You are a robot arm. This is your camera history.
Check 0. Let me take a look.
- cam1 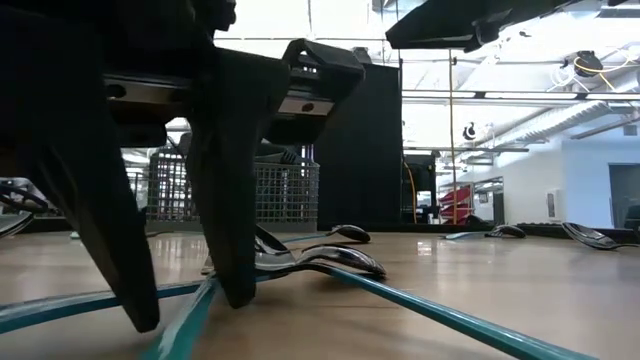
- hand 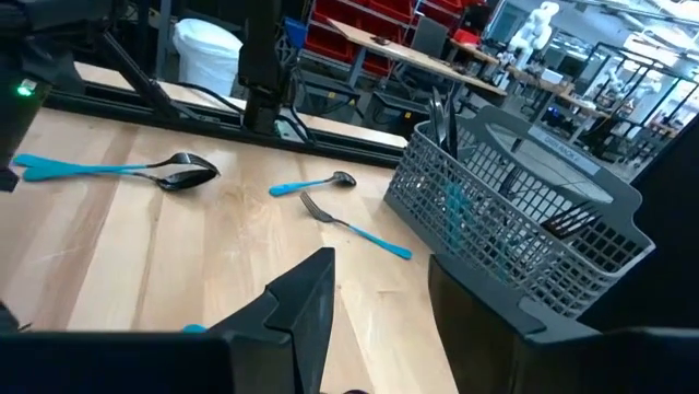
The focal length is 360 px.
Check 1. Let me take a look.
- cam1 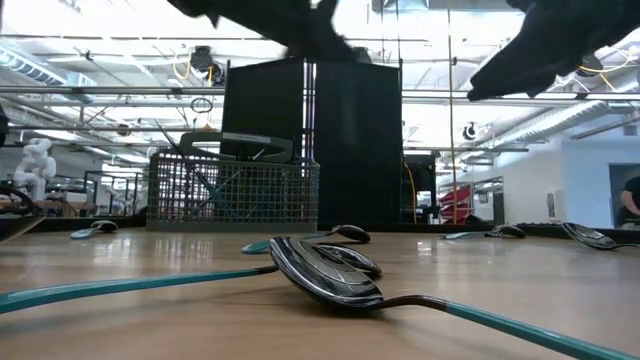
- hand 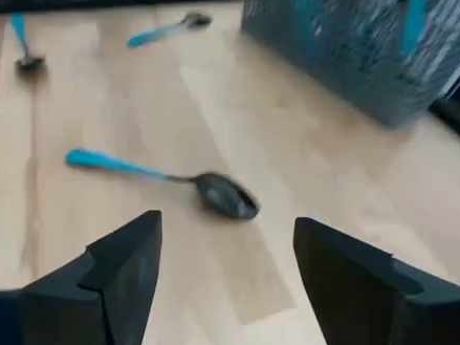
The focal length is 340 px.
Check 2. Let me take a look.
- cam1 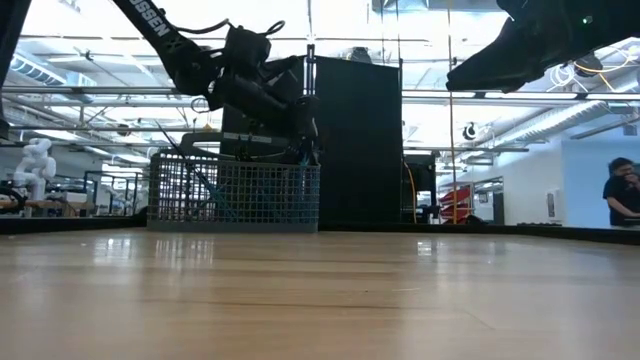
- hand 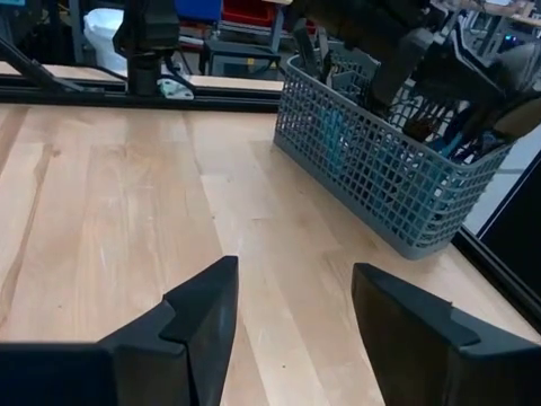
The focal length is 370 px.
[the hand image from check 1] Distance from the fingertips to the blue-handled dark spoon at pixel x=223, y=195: 8.0 inches.
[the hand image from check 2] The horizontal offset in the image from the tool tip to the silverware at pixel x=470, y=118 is 7.4 inches right.
